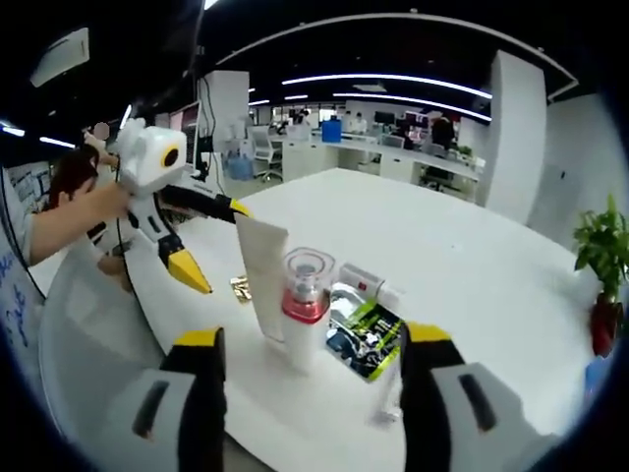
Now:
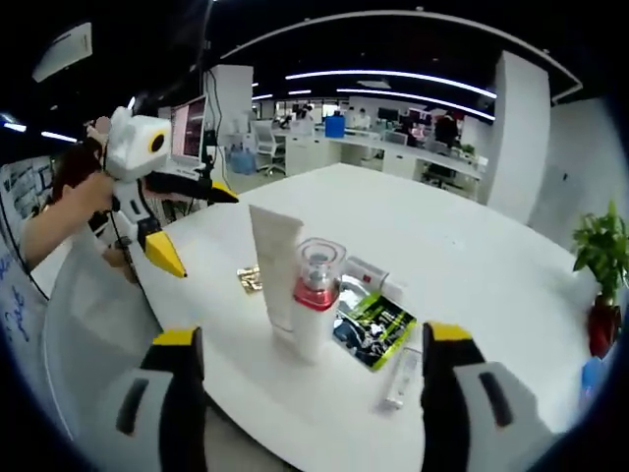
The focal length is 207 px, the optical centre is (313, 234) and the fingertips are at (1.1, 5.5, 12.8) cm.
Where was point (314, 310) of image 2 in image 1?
[303, 323]
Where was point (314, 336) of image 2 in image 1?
[305, 348]
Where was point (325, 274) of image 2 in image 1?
[313, 286]
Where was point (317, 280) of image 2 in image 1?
[305, 292]
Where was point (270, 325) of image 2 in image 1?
[263, 336]
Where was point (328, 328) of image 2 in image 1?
[320, 340]
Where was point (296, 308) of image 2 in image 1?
[286, 320]
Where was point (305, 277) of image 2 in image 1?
[292, 289]
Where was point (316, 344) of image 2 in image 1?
[309, 355]
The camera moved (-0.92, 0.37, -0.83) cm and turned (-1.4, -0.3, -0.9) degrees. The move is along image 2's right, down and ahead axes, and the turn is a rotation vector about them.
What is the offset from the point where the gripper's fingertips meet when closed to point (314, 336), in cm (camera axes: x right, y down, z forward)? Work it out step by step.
Match in image 1: (305, 348)
Lens distortion: noticeable, but triangulation still works here
Without the rotation = (305, 348) rotated by (1.4, 0.3, 0.9) degrees = (304, 341)
Parallax in x = 304 - 314 = -10 px
Pixels from centre = 304 - 313 = -9 px
Depth = (focal length * move right - pixels from centre * move ahead) / parallax = (207 * (-0.92) - (-9) * (-0.83)) / (-10) = (-190.44 - 7.47) / (-10) = -197.91 / (-10) = 19.8 cm
Right of the camera: about 0.1 cm
Down from the camera: about 10.7 cm
From the fingertips = (right, down, depth) - fingertips = (0.1, 10.7, 19.8) - (1.1, 5.5, 12.8) = (-1.0, 5.2, 7.0) cm
If I closed now, would that point be between the fingertips? no
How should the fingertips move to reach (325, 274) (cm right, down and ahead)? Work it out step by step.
Match in image 1: (313, 286)
Lens distortion: small
Without the rotation = (313, 286) rotated by (1.4, 0.3, 0.9) degrees = (313, 281)
Parallax in x = 313 - 325 = -12 px
Pixels from centre = 313 - 313 = 0 px
Depth = (focal length * move right - pixels from centre * move ahead) / parallax = (207 * (-0.92) - 0 * (-0.83)) / (-12) = (-190.44 - 0) / (-12) = -190.44 / (-12) = 15.9 cm
Right of the camera = (x - centre x) * depth / focal length = (325 - 313) * 15.9 / 207 = 0.9 cm
Down from the camera = (y - centre y) * depth / focal length = (274 - 234) * 15.9 / 207 = 3.1 cm
From the fingertips = (right, down, depth) - fingertips = (0.9, 3.1, 15.9) - (1.1, 5.5, 12.8) = (-0.2, -2.4, 3.1) cm
If I closed now, would that point be between the fingertips? no
